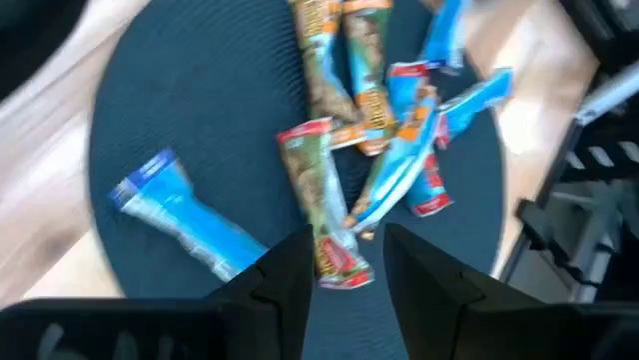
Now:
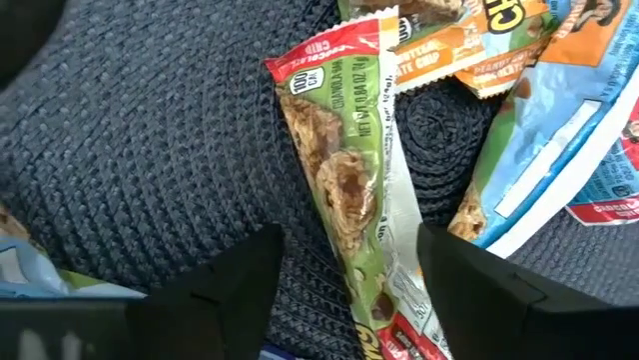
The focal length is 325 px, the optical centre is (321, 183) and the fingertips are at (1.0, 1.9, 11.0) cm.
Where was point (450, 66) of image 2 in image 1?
[353, 140]
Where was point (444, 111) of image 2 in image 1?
[353, 158]
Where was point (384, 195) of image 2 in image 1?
[327, 187]
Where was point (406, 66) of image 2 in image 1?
[335, 139]
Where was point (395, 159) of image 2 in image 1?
[331, 174]
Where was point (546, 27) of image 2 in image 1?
[392, 128]
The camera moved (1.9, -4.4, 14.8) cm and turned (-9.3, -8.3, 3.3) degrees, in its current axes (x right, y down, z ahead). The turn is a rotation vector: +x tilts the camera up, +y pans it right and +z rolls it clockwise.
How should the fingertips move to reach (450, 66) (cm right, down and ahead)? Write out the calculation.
In image 1: (353, 140)
Lens distortion: small
Corrected for the turn = (353, 140) rotated by (9.3, 8.3, -3.3) degrees = (399, 79)
Parallax in x = 399 - 450 = -51 px
Pixels from centre = 399 - 321 = 78 px
Depth = (focal length * move right - pixels from centre * move ahead) / parallax = (325 * 1.9 - 78 * 14.8) / (-51) = (617.5 - 1154.4) / (-51) = -536.9 / (-51) = 10.5 cm
Right of the camera = (x - centre x) * depth / focal length = (450 - 321) * 10.5 / 325 = 4.2 cm
Down from the camera = (y - centre y) * depth / focal length = (66 - 183) * 10.5 / 325 = -3.8 cm
Offset = (right, down, depth) - fingertips = (4.2, -3.8, 10.5) - (1.0, 1.9, 11.0) = (3.2, -5.7, -0.5) cm
Between the fingers? no
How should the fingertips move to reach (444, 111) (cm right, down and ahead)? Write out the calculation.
In image 1: (353, 158)
Lens distortion: small
Corrected for the turn = (353, 158) rotated by (9.3, 8.3, -3.3) degrees = (400, 99)
Parallax in x = 400 - 444 = -44 px
Pixels from centre = 400 - 321 = 79 px
Depth = (focal length * move right - pixels from centre * move ahead) / parallax = (325 * 1.9 - 79 * 14.8) / (-44) = (617.5 - 1169.2) / (-44) = -551.7 / (-44) = 12.5 cm
Right of the camera = (x - centre x) * depth / focal length = (444 - 321) * 12.5 / 325 = 4.7 cm
Down from the camera = (y - centre y) * depth / focal length = (111 - 183) * 12.5 / 325 = -2.8 cm
Offset = (right, down, depth) - fingertips = (4.7, -2.8, 12.5) - (1.0, 1.9, 11.0) = (3.7, -4.7, 1.5) cm
Between the fingers? no
